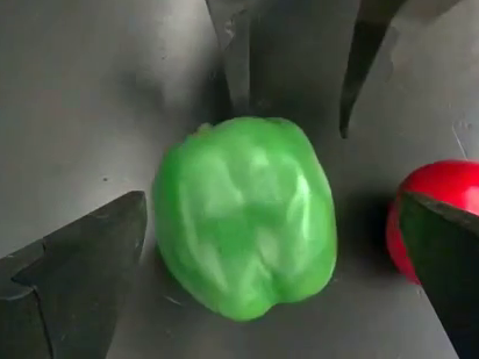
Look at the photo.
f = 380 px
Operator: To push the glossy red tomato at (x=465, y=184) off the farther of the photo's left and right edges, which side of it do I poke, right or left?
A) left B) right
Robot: B
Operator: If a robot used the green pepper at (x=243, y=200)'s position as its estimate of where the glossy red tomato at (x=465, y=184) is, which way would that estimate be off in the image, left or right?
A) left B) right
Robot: A
